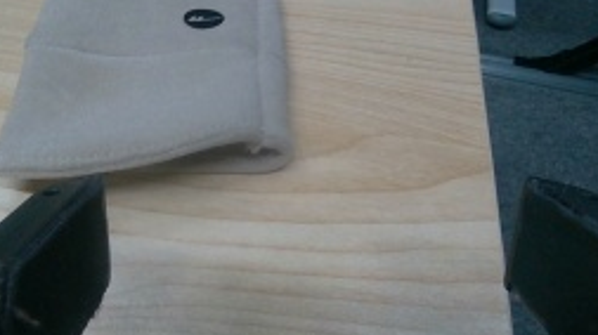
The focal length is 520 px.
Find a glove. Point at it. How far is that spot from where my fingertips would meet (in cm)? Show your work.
Where the fingertips would meet: pixel (297, 211), depth ≈ 11.2 cm
Glove: pixel (152, 83), depth ≈ 16.8 cm
Forward = object depth − fingertip depth = 16.8 − 11.2 = 5.6 cm
Right of the fingertips ≈ -4.3 cm
Down from the fingertips ≈ -3.8 cm
Distance = √(forward² + right² + down²) = √(5.6² + (-4.3)² + (-3.8)²) = 8.0 cm
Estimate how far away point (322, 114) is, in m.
0.174
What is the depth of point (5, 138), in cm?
15.0
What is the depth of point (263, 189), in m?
0.152
